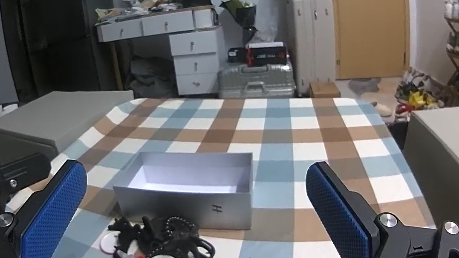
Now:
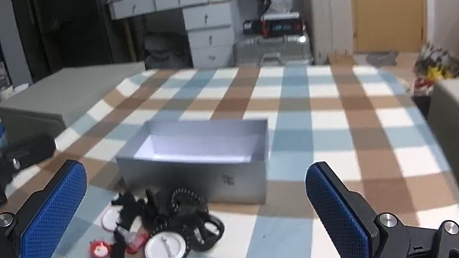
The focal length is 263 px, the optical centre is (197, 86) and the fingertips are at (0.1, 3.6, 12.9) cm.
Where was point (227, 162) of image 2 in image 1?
[215, 192]
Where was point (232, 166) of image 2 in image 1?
[219, 196]
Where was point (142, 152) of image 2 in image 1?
[136, 181]
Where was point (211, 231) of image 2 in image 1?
[203, 254]
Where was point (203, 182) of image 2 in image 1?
[194, 210]
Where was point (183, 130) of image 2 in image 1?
[174, 162]
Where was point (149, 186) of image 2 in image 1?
[144, 213]
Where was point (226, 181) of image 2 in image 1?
[215, 209]
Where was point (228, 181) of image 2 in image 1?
[217, 209]
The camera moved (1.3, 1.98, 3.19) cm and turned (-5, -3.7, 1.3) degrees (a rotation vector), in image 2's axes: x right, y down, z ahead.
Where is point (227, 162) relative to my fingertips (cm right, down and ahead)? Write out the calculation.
Same point in image 1: (215, 192)
Lens distortion: small
Without the rotation = (215, 192) rotated by (5, 3.7, -1.3) degrees = (233, 166)
Shift in x = 233 − 227 = 6 px, too small to triangulate
Estimated depth ≈ 26.8 cm
Right of the camera ≈ 3.1 cm
Down from the camera ≈ 8.0 cm
Offset = (right, down, depth) − fingertips = (3.1, 8.0, 26.8) − (0.1, 3.6, 12.9) = (3.0, 4.4, 13.9) cm
Between the fingers? no
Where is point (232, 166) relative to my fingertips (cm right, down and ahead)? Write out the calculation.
Same point in image 1: (219, 196)
Lens distortion: small
Without the rotation = (219, 196) rotated by (5, 3.7, -1.3) degrees = (237, 170)
Shift in x = 237 − 232 = 5 px, too small to triangulate
Estimated depth ≈ 26.7 cm
Right of the camera ≈ 3.6 cm
Down from the camera ≈ 8.4 cm
Offset = (right, down, depth) − fingertips = (3.6, 8.4, 26.7) − (0.1, 3.6, 12.9) = (3.5, 4.8, 13.8) cm
Between the fingers? no
